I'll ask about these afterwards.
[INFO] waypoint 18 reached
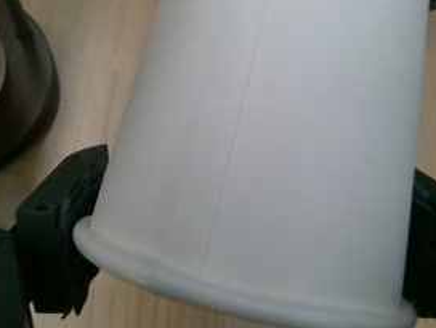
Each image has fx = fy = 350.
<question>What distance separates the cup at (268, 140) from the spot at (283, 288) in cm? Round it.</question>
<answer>2</answer>
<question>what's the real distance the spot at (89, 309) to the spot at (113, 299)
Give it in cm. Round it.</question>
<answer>1</answer>
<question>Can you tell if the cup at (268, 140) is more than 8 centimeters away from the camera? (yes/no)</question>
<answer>No</answer>
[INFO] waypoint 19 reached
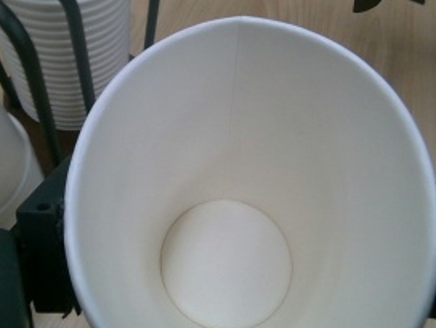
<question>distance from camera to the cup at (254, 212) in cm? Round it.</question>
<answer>13</answer>
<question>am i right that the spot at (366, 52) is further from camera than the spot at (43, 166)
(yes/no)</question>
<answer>Yes</answer>
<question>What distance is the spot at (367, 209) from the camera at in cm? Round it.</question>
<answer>8</answer>
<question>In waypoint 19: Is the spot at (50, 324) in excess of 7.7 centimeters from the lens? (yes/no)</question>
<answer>Yes</answer>
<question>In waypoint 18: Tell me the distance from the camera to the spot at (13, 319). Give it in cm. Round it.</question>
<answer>5</answer>
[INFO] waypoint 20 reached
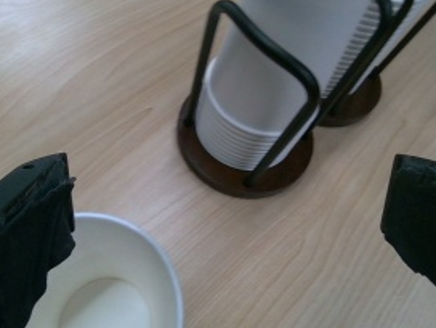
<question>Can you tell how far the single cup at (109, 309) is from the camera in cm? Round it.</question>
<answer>21</answer>
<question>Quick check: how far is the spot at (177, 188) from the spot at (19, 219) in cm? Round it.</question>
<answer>19</answer>
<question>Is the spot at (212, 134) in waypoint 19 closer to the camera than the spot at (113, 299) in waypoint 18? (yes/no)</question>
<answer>Yes</answer>
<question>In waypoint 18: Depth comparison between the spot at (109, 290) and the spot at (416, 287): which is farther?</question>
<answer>spot at (109, 290)</answer>
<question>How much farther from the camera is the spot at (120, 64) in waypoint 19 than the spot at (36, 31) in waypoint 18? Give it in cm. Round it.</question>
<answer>4</answer>
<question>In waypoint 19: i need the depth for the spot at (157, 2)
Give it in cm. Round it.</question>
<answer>21</answer>
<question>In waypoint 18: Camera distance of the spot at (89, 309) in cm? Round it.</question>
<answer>15</answer>
